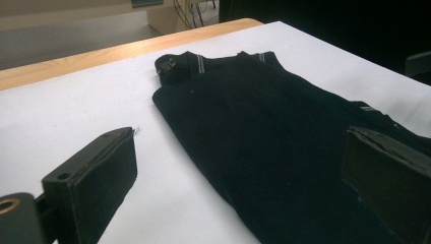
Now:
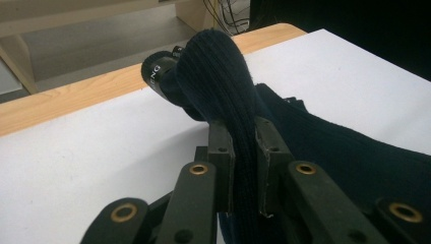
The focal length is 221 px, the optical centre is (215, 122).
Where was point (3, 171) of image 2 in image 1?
[25, 108]
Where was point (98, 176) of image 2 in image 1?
[107, 110]
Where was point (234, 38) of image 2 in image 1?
[206, 28]
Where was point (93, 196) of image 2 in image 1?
[105, 121]
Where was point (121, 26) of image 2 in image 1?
[92, 33]
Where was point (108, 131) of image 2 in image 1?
[110, 83]
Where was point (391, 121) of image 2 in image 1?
[327, 76]
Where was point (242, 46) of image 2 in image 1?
[214, 32]
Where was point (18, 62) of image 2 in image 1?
out of view
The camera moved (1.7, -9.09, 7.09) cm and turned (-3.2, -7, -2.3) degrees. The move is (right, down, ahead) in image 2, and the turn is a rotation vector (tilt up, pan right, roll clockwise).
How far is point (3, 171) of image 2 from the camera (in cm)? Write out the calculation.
In image 1: (25, 108)
Lens distortion: small
Without the rotation = (25, 108) rotated by (3.2, 7, 2.3) degrees = (68, 91)
Shift in y = 91 - 171 = -80 px
Pixels from centre = 91 - 122 = -31 px
Depth = (focal length × move down - pixels from centre × move ahead) / shift = (221 × (-9.09) - (-31) × 7.09) / (-80) = (-2008.89 - (-219.79)) / (-80) = -1789.1 / (-80) = 22.4 cm
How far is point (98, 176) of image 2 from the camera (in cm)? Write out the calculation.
In image 1: (107, 110)
Lens distortion: small
Without the rotation = (107, 110) rotated by (3.2, 7, 2.3) degrees = (139, 95)
Shift in y = 95 - 176 = -81 px
Pixels from centre = 95 - 122 = -27 px
Depth = (focal length × move down - pixels from centre × move ahead) / shift = (221 × (-9.09) - (-27) × 7.09) / (-81) = (-2008.89 - (-191.43)) / (-81) = -1817.46 / (-81) = 22.4 cm
